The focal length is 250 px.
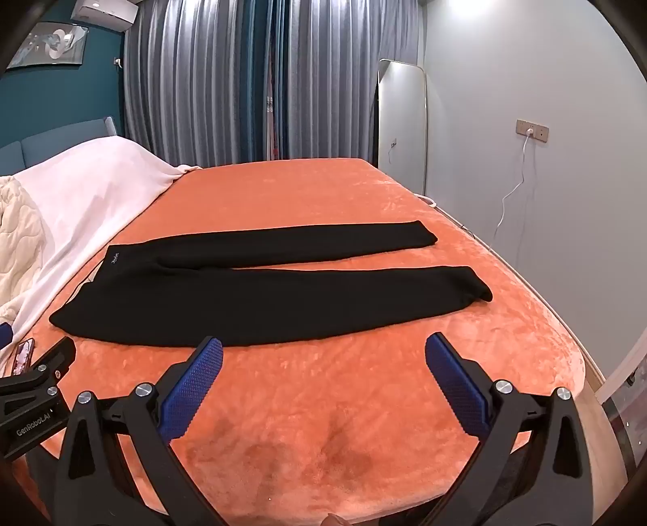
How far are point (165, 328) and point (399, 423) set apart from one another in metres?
0.342

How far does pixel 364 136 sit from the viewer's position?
6.261 ft

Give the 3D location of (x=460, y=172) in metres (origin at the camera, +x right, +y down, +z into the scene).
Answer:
(1.016, -0.700, 1.563)

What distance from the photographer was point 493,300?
38.3 centimetres

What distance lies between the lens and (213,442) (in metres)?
0.198

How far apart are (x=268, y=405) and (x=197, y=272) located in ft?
0.974

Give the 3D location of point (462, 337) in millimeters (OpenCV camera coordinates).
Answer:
(206, 104, 319)

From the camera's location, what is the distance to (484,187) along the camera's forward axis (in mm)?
1337

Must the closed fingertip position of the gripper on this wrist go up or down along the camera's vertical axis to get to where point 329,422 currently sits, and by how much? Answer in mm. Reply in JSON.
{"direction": "down", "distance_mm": 127}

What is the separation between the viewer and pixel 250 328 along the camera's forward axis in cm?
33.2

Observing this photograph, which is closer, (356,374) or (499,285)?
(356,374)

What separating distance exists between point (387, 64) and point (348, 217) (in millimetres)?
1891

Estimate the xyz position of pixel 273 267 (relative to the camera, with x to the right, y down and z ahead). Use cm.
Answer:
(-9.5, 0.1, 47.3)

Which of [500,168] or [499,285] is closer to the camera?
[499,285]

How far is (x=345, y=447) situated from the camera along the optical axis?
0.202 metres

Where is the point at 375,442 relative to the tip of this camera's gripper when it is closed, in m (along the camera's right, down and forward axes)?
(0.052, 0.141, 0.076)

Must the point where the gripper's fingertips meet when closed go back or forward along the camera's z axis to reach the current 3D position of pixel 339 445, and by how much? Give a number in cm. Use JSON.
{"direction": "forward", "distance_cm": 7.5}

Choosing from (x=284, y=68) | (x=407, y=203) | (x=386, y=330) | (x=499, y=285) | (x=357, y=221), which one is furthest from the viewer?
(x=284, y=68)

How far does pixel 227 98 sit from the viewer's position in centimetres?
164.5

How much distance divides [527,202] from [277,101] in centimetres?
190.9

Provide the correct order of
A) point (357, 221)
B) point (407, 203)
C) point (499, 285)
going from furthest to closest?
point (407, 203)
point (357, 221)
point (499, 285)

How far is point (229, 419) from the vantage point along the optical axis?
0.223m

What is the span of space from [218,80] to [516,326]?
7.819ft

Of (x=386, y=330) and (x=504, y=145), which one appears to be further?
(x=504, y=145)

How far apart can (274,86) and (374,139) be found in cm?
95.6

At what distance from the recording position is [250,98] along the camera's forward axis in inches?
64.71

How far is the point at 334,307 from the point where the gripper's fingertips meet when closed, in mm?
242
